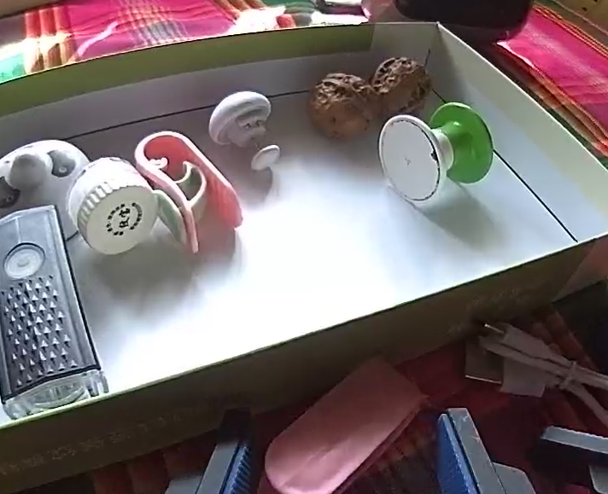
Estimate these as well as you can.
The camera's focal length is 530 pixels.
What's the range from the camera to pixel <464, 315>? A rough figure will do. Spell it out.
Answer: Fourteen centimetres
What distance separates pixel <128, 201> from the camera? A rough figure will do. Spell it out.
Answer: Sixteen centimetres
Is pixel <79, 171> less than 30 centimetres away from where the picture was taken? Reply YES or NO.
Answer: YES
Which is nearer to the camera, would you say: pixel <177, 278> or pixel <213, 7>?
Answer: Pixel <177, 278>
Depth to pixel <578, 6>, please. A rough figure will do. Spell it out.
Answer: Sixty-four centimetres
Find the depth of pixel <323, 93>. A rough figure will do. Spell it out.
Answer: Twenty-one centimetres
Give me the direct distance from pixel <128, 201> to pixel <578, 6>. A rough figure will do. Spell it out.
Answer: Seventy-four centimetres
